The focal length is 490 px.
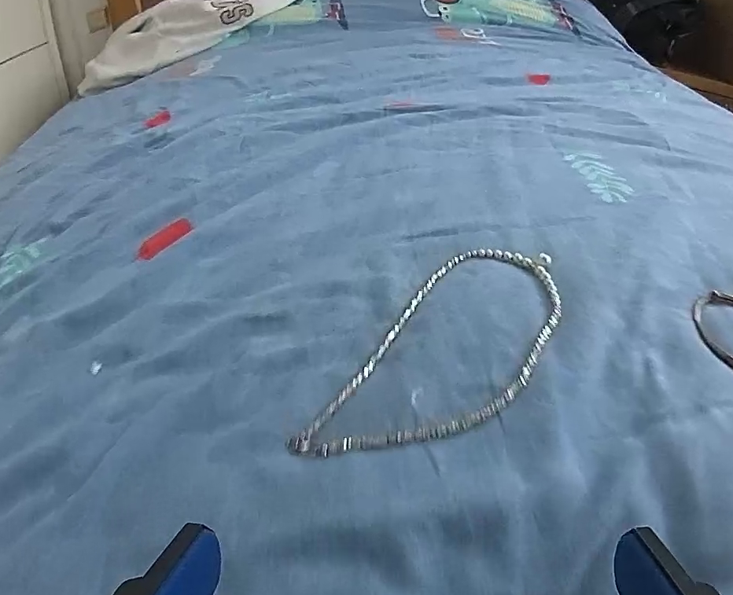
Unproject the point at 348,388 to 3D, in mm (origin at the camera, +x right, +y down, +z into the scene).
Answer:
(-9, 41, 217)

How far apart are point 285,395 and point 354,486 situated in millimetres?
57

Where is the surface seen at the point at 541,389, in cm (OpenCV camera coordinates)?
(7.9, 4.0, 20.5)

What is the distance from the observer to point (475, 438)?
7.46 inches

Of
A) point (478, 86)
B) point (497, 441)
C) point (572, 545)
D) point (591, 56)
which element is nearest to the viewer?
point (572, 545)

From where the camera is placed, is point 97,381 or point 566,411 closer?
point 566,411

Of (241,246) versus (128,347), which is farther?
(241,246)

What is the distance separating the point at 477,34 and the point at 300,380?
0.945 m

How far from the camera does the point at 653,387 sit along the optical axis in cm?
20.0

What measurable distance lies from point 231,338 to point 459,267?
13.3 centimetres

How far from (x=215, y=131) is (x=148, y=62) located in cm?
71.4

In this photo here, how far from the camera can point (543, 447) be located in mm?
182

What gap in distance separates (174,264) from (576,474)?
273mm

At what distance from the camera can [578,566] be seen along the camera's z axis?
144 millimetres

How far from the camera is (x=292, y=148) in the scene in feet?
1.437

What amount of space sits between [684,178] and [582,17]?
945mm

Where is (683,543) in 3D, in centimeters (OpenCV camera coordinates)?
(12.3, 9.1, 14.0)

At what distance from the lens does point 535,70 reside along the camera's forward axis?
66.6 centimetres

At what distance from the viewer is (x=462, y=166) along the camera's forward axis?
0.386 m

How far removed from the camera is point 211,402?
219 millimetres

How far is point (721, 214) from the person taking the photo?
0.336 m

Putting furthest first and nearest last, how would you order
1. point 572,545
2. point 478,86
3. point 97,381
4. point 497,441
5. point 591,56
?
point 591,56 > point 478,86 > point 97,381 > point 497,441 > point 572,545

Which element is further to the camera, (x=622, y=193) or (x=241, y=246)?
(x=622, y=193)
